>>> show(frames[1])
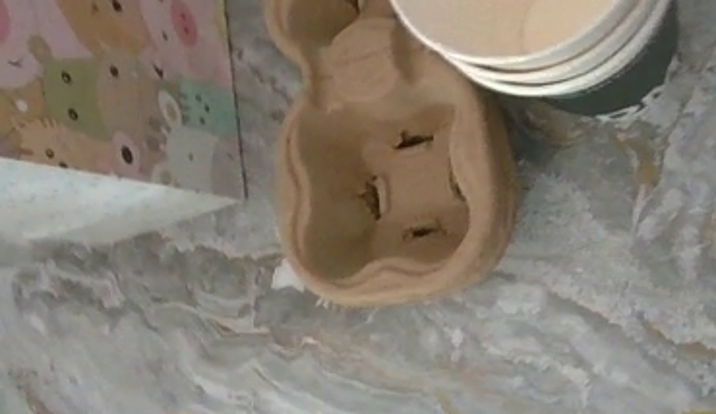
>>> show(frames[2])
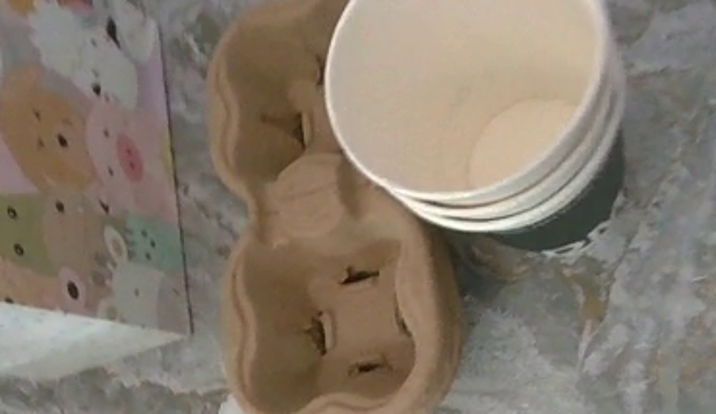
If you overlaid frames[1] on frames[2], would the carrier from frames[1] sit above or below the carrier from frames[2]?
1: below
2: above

2

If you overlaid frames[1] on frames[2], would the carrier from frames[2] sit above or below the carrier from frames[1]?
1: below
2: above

1

